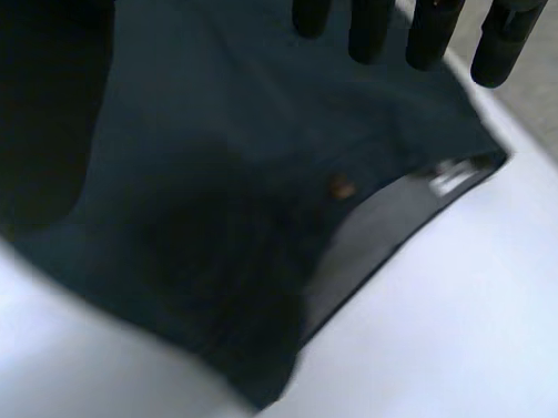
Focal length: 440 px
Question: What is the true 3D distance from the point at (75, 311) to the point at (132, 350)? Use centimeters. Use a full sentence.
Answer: The point at (75, 311) and the point at (132, 350) sit about 3.6 centimeters from each other.

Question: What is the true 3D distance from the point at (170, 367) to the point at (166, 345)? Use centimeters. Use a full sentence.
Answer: The point at (170, 367) and the point at (166, 345) sit about 1.2 centimeters from each other.

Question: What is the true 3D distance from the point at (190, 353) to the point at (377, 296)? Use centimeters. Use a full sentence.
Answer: The point at (190, 353) and the point at (377, 296) sit about 14.1 centimeters from each other.

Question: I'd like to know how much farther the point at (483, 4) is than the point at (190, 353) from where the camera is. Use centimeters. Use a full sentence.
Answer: The extra depth of the point at (483, 4) over the point at (190, 353) is 35.0 centimeters.

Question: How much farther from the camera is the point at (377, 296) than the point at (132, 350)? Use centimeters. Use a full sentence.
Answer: With the point at (132, 350) set to zero depth, the point at (377, 296) sits at 8.2 centimeters.

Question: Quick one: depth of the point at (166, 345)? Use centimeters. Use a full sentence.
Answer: The distance between the camera and the point at (166, 345) comes out to 24.2 centimeters.

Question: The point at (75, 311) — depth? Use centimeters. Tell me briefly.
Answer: The depth of the point at (75, 311) is 23.2 centimeters.

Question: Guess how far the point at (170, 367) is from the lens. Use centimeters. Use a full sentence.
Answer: The estimated depth of the point at (170, 367) from the camera is 23.7 centimeters.

